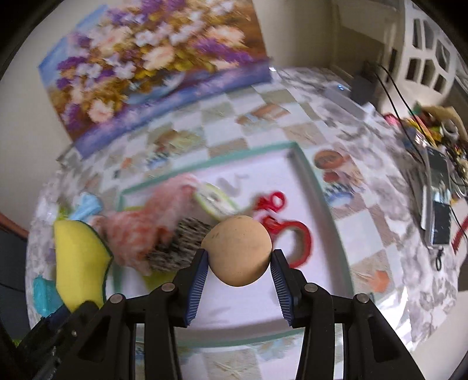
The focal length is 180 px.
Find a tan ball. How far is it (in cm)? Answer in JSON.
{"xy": [238, 250], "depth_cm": 11.4}
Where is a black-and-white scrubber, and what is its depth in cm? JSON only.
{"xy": [181, 242], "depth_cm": 18.7}
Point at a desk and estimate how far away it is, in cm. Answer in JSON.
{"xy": [380, 233], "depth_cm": 18.6}
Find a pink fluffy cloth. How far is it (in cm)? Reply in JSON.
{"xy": [151, 225], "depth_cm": 19.9}
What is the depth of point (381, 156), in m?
0.233
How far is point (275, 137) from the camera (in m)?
0.284
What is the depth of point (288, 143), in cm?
23.8
